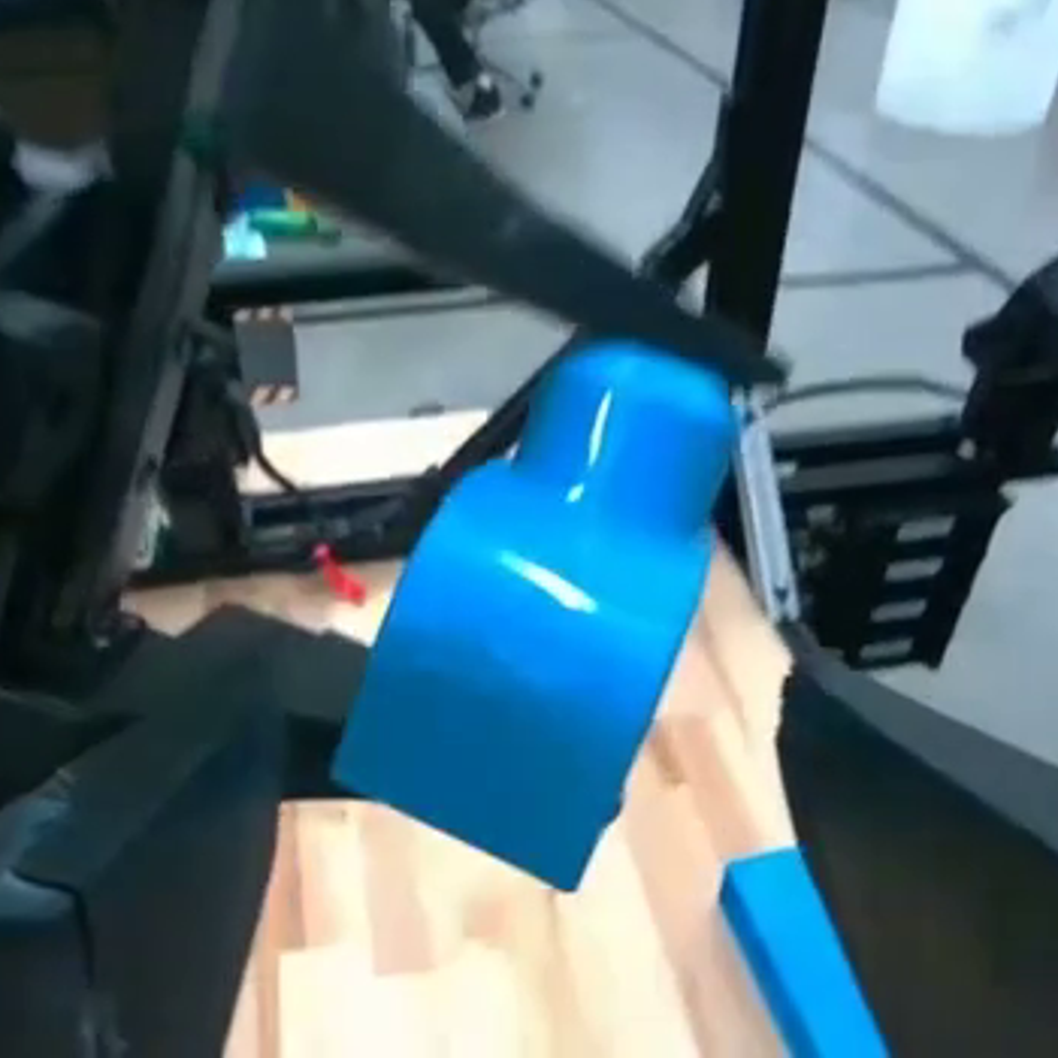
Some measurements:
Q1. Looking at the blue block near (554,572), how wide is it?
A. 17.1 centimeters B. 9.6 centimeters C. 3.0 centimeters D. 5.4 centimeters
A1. C.

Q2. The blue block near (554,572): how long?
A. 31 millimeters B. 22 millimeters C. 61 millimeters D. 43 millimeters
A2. C.

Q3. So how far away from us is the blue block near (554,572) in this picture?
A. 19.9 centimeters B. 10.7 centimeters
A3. B.

